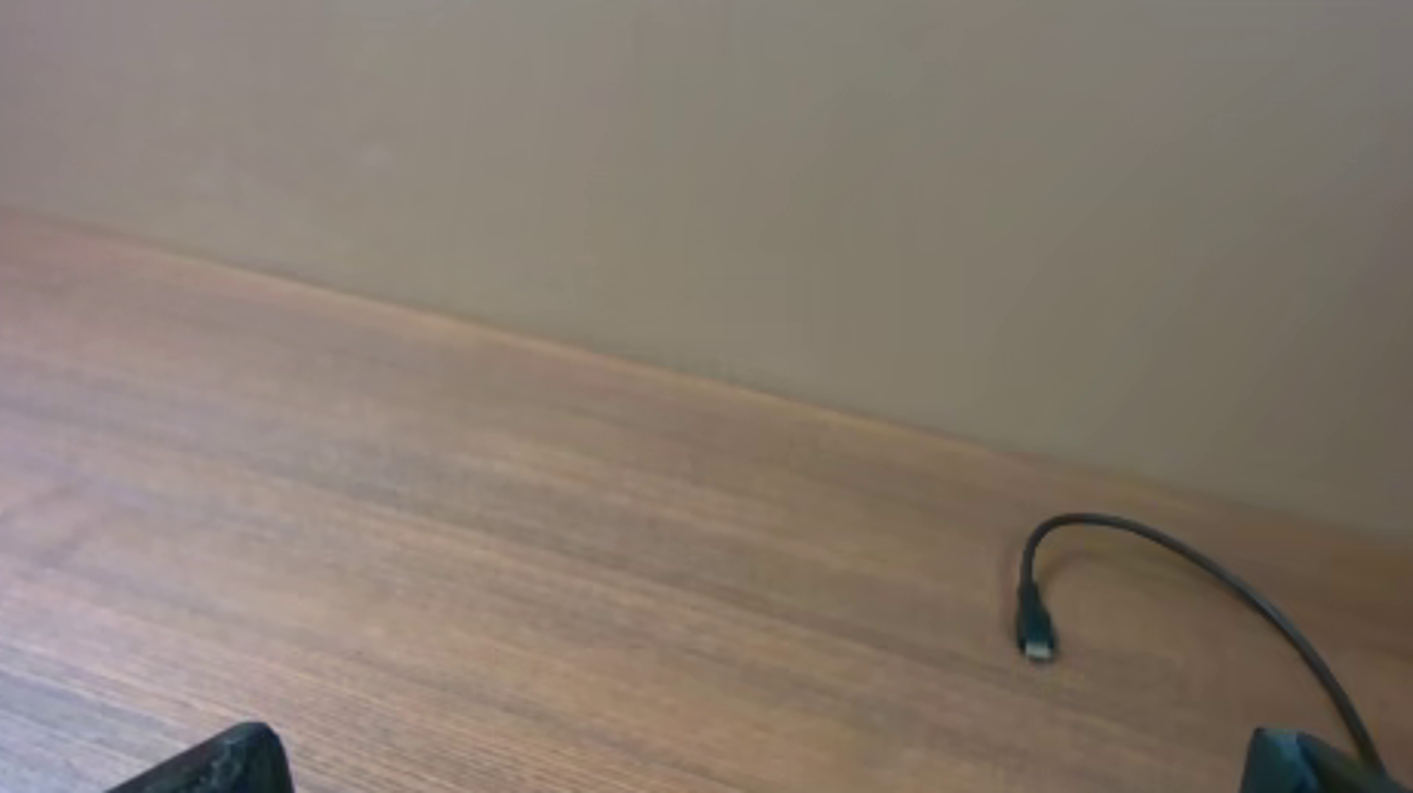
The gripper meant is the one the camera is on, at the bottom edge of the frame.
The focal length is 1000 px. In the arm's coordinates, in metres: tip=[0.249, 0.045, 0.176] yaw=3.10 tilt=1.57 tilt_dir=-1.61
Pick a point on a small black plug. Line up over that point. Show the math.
Small black plug: pixel (1030, 613)
Spot straight below the gripper: below the image
Gap right in the image ≈ 0.140 m
Gap up in the image ≈ 0.308 m
Image right, in the arm's axes = (cos(yaw), sin(yaw)) = (cos(3.10), sin(3.10)) = (-0.999, 0.042)
Image up, in the arm's axes = (-sin(yaw), cos(yaw)) = (-0.042, -0.999)
Move = gap right · image right + gap up · image up = 0.140 · (-0.999, 0.042) + 0.308 · (-0.042, -0.999) = (-0.153, -0.302) m
Target = tip + move = (0.249, 0.045) + (-0.153, -0.302) = (0.096, -0.257) m
Distance to move = √((-0.153)² + (-0.302)²) = 0.339 m
Lined up to begin with (within 0.02 m)? 0.339 ≥ 0.02, so no
